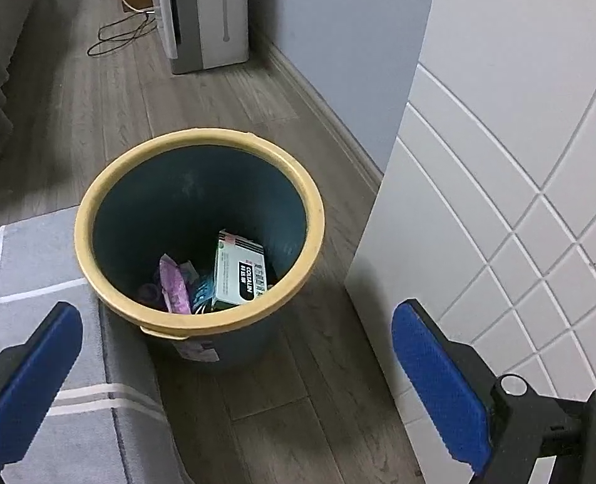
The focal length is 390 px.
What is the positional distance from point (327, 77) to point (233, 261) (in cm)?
48.9

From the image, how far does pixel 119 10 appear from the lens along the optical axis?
130.4cm

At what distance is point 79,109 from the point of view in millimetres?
875

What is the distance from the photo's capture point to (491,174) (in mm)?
277

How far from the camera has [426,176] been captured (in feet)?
1.191

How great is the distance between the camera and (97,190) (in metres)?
0.380

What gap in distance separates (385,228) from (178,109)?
2.198ft

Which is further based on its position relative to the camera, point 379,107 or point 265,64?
point 265,64

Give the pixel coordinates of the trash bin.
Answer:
(201, 230)

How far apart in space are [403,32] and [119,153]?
2.128ft

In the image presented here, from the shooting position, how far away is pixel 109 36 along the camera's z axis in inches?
45.07

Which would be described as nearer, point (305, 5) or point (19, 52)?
point (305, 5)

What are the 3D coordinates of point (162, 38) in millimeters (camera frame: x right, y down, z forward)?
(-415, -643, 1040)

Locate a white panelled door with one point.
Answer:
[586, 168]

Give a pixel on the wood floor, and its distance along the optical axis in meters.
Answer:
(305,418), 0.517 meters

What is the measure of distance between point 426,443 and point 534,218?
0.357m

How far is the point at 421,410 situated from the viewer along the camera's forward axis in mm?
454

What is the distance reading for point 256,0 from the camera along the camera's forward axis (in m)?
0.966

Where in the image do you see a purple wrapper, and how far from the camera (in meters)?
(174, 283), 0.470 meters

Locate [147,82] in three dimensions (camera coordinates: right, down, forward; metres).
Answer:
(-0.420, -0.453, 0.965)

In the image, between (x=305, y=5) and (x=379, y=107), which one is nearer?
(x=379, y=107)
